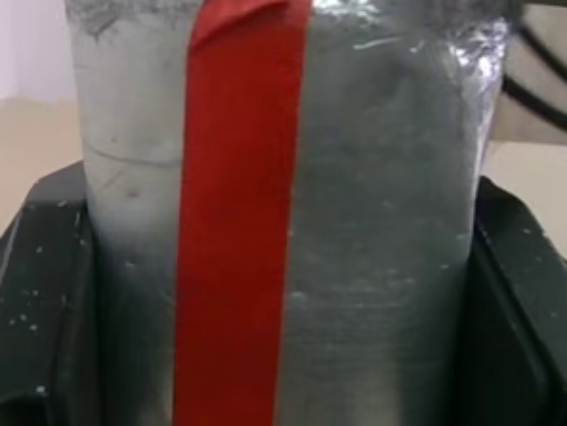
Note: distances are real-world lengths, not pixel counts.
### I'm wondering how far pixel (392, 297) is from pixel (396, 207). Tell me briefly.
Straight-line distance, pixel (396, 207) to pixel (392, 297): 0.9 cm.

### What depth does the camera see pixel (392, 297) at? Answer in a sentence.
From the viewpoint of this photo, pixel (392, 297) is 7.0 cm away.

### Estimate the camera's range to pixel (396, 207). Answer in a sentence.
In this image, the depth of pixel (396, 207) is roughly 6.7 cm.

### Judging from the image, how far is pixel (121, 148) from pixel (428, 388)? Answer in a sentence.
A straight line from pixel (121, 148) to pixel (428, 388) would be 3.8 cm long.

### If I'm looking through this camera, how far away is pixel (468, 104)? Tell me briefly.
Looking through the camera, pixel (468, 104) is about 6.7 cm away.

